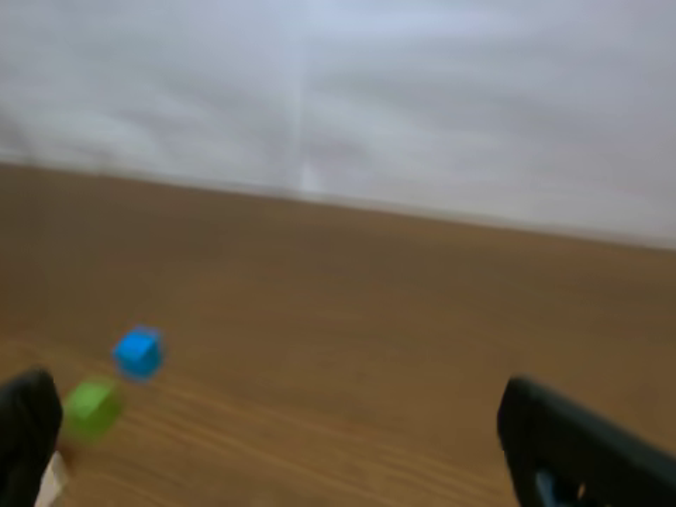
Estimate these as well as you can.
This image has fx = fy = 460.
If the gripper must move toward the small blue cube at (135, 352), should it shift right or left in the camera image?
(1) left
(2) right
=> 1
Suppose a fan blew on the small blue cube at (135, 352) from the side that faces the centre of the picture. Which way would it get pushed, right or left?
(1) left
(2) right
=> 1
